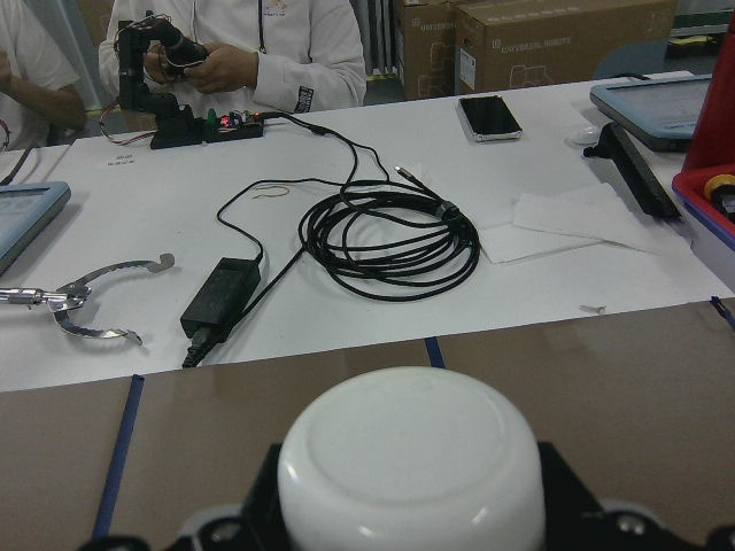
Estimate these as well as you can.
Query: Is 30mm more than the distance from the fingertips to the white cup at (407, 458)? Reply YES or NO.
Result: NO
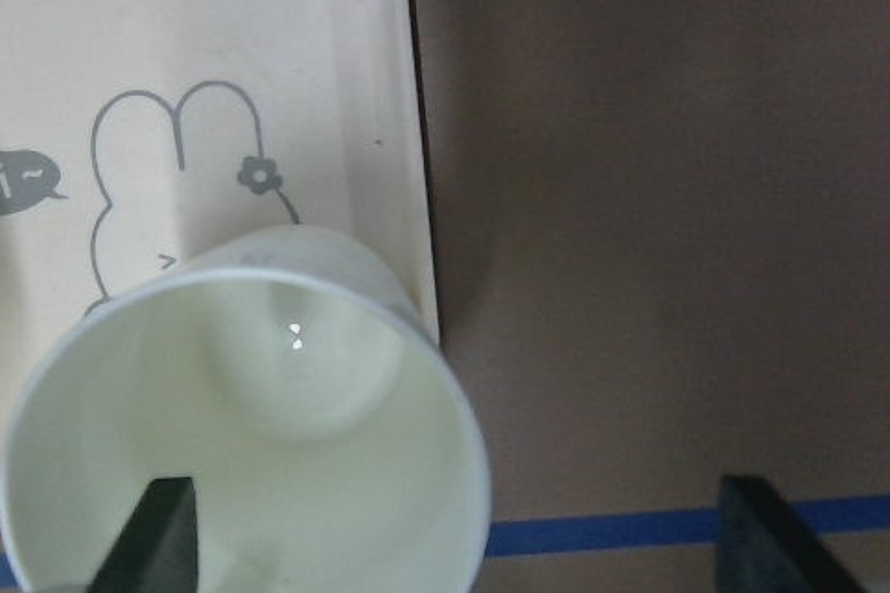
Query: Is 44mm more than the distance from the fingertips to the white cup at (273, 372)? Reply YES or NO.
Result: NO
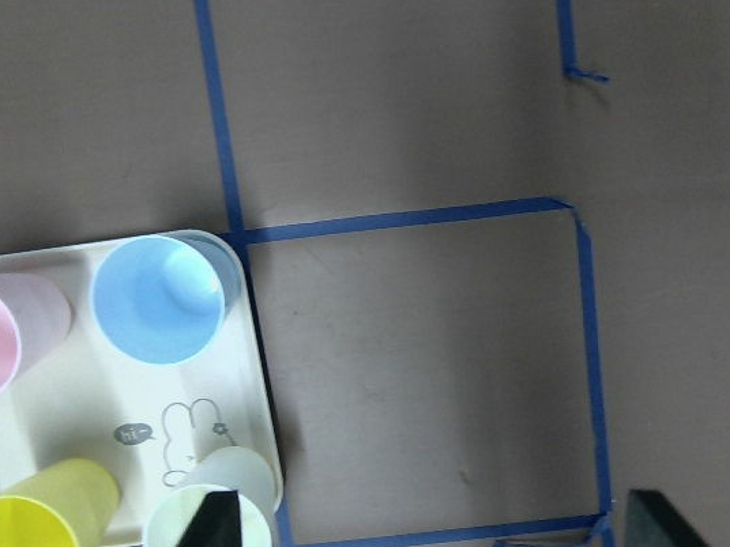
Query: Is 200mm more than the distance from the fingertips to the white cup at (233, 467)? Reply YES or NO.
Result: NO
